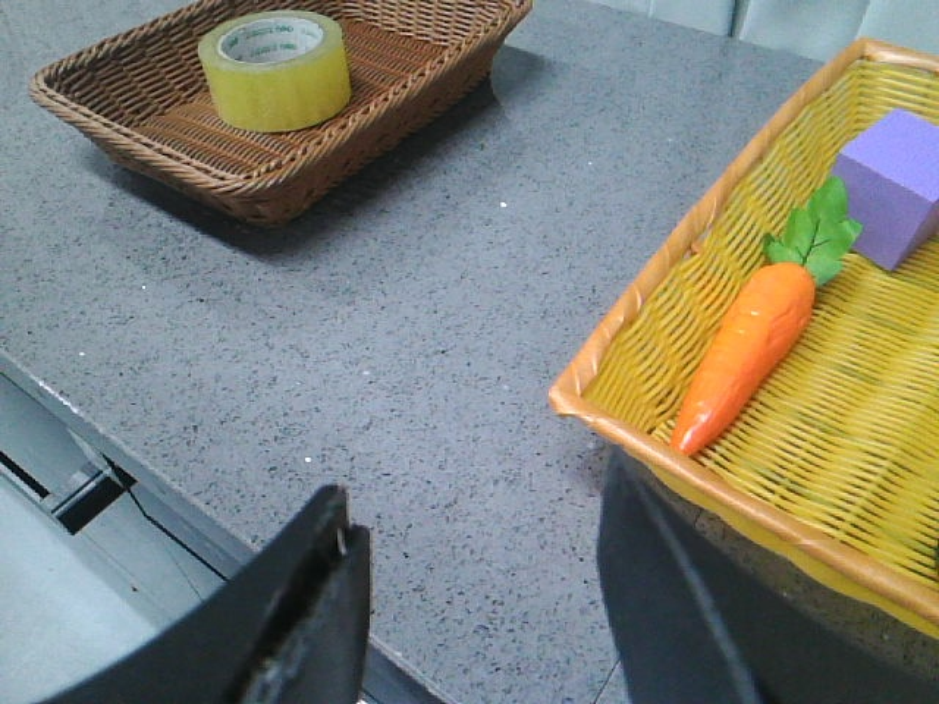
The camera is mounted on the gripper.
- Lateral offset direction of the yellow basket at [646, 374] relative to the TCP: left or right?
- right
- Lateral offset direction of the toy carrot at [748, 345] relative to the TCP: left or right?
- right
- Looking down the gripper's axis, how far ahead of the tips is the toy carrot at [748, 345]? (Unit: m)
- around 0.249 metres
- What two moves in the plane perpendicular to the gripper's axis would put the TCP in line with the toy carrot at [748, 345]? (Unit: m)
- right by 0.140 metres; down by 0.064 metres
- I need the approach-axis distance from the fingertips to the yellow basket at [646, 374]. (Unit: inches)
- around 9.1 inches
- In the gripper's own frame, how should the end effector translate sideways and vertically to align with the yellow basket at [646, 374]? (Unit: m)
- right by 0.085 metres; down by 0.074 metres
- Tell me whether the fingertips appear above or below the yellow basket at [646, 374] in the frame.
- below
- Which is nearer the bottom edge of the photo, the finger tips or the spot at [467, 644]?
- the spot at [467, 644]
